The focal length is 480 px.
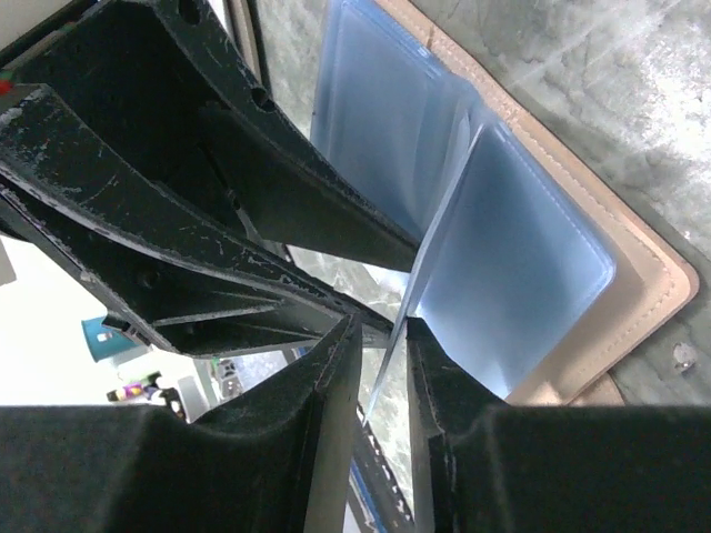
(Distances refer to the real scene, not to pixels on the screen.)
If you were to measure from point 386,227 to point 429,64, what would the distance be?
2.18 inches

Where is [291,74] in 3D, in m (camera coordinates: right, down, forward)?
(-0.033, -0.101, 0.257)

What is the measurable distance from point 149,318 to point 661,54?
0.516 ft

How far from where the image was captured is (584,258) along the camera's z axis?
0.385 ft

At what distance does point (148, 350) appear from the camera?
2698 millimetres

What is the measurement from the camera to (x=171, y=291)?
16.8 cm

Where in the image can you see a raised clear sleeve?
(443, 239)

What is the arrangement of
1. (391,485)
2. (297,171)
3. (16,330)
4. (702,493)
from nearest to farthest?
(702,493) < (297,171) < (391,485) < (16,330)

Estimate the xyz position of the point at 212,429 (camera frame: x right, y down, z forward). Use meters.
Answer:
(-0.020, 0.023, 0.069)

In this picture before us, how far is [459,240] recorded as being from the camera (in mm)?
161

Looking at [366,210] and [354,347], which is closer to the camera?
[354,347]

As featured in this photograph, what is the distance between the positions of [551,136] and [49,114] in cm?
12.1

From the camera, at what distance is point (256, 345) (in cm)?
17.8

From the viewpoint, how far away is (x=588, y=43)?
0.333 feet

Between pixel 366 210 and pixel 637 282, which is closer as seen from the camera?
pixel 637 282

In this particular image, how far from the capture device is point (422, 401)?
0.260 ft

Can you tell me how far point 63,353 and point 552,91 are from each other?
10.106 ft

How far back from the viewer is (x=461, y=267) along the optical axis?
6.42 inches
